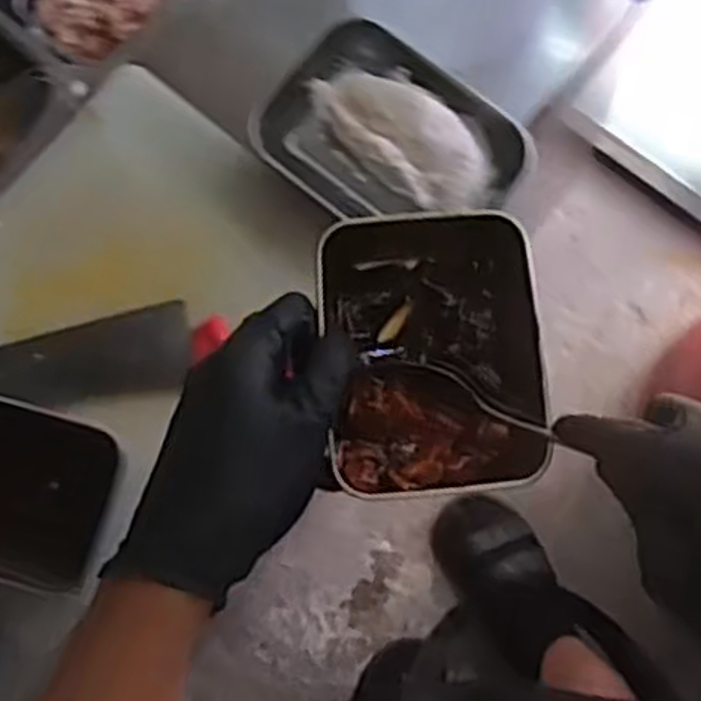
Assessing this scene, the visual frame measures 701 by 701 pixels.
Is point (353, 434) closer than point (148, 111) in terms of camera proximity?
Yes

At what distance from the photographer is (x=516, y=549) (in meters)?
1.36

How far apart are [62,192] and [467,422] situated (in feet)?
1.32

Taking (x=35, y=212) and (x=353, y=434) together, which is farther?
(x=35, y=212)

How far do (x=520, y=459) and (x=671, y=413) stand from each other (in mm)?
82

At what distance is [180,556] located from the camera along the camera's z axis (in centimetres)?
41.7

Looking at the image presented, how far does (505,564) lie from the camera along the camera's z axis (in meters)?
1.36

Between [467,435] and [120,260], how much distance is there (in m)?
0.39

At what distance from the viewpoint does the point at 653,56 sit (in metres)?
1.32

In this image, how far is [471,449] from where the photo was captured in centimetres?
47.6

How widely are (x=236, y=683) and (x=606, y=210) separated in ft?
2.88

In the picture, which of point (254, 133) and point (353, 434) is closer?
point (353, 434)

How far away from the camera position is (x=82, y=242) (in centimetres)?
75.7

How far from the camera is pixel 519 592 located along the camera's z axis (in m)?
1.35

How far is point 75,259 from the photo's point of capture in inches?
29.87

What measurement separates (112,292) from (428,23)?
0.32 meters

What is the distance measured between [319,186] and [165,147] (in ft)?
0.47

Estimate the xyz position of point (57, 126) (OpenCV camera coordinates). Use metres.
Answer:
(-0.214, -0.167, 0.724)

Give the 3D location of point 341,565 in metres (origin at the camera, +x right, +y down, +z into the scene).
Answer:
(-0.009, 0.299, 1.425)

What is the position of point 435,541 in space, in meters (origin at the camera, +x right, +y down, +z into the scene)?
(0.124, 0.265, 1.410)

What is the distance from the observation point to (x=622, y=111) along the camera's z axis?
1373mm
